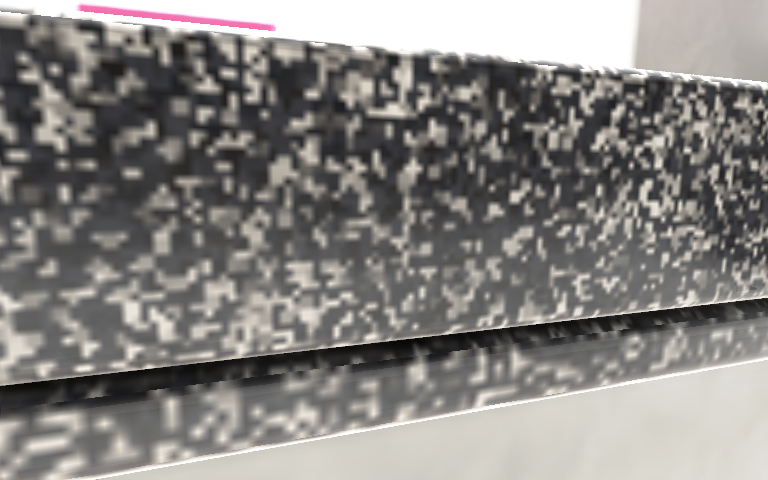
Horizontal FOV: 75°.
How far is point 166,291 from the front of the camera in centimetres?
17.1

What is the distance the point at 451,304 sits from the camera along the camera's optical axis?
0.692 ft

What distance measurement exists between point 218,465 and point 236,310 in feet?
0.44

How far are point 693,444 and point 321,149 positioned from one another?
1.305 ft

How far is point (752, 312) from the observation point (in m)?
0.28

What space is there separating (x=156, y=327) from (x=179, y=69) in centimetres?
8.7

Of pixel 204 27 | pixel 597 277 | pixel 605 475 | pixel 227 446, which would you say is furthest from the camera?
pixel 605 475

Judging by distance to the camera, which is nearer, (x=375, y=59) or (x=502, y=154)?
(x=375, y=59)

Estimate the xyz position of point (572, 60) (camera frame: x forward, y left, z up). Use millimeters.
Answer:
(490, -185, 176)

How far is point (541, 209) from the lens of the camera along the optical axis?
0.22 meters

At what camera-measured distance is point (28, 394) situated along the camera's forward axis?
0.542 feet

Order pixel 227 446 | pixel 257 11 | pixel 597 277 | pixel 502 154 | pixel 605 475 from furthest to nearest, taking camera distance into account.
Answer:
pixel 257 11
pixel 605 475
pixel 597 277
pixel 502 154
pixel 227 446

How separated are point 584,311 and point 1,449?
23.4 centimetres

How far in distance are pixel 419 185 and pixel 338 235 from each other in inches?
1.50

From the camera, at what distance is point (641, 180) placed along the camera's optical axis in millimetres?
237

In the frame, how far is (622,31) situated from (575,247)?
0.30 meters

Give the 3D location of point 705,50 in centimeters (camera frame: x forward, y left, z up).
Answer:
(46.3, -29.8, 17.6)

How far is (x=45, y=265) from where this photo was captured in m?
0.16

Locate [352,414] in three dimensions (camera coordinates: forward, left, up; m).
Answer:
(0.202, 0.013, -0.071)

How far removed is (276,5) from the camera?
16.312 ft

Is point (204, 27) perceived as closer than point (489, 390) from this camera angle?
Yes

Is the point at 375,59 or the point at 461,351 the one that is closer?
the point at 375,59

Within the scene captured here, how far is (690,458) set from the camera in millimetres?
401
